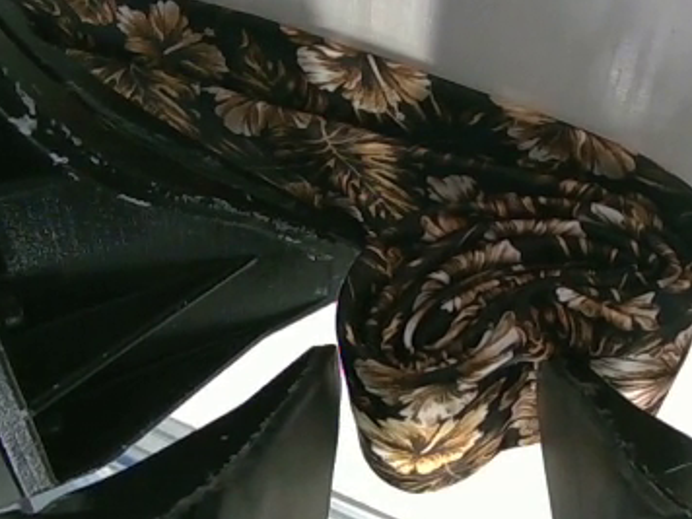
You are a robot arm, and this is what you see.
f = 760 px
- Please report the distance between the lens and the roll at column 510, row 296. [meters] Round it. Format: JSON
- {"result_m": 0.14}
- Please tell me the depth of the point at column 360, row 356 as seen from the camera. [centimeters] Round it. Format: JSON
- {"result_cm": 14}
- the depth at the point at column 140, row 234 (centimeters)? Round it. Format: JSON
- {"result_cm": 13}
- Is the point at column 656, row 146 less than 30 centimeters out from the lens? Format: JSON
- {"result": true}
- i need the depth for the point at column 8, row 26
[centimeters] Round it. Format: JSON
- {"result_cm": 11}
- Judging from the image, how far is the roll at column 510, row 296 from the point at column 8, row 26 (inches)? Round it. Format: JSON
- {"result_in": 4}
